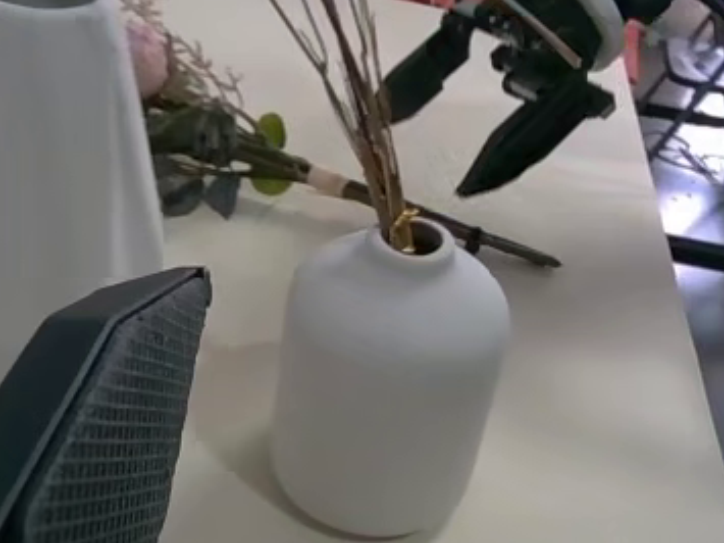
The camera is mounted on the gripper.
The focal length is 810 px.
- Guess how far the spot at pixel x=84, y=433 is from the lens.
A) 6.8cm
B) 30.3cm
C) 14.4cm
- A
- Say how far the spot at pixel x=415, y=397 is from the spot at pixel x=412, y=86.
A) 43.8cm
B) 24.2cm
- B
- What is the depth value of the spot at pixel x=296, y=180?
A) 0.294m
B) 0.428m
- B
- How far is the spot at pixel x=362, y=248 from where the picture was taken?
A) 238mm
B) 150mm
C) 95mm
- A
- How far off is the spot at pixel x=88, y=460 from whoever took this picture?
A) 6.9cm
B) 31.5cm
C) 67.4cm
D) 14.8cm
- A
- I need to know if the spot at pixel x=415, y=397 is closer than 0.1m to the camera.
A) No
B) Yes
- A
